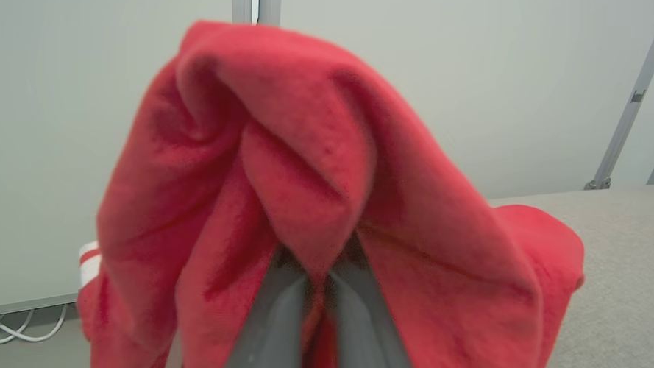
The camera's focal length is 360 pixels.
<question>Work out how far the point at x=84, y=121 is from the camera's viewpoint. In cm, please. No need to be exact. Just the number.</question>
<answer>55</answer>
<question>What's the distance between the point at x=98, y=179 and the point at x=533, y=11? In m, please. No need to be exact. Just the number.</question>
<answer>0.95</answer>
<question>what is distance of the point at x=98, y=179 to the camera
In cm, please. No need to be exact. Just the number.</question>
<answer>60</answer>
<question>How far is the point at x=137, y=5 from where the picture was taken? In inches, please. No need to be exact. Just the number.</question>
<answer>21</answer>
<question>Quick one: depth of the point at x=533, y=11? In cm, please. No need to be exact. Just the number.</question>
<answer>80</answer>
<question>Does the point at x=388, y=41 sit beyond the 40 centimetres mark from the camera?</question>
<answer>Yep.</answer>
